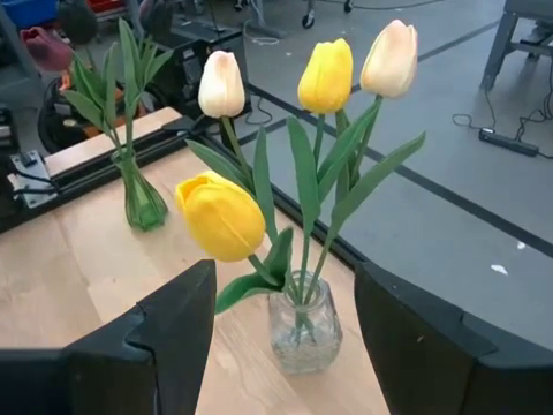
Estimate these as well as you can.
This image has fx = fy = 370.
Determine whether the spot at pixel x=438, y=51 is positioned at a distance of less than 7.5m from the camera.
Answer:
yes
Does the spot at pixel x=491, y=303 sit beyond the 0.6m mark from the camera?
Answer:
yes
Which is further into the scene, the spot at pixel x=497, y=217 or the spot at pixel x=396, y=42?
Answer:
the spot at pixel x=497, y=217
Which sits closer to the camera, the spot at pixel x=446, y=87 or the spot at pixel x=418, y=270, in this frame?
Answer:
the spot at pixel x=418, y=270
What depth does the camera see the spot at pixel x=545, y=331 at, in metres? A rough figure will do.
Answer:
around 1.3m
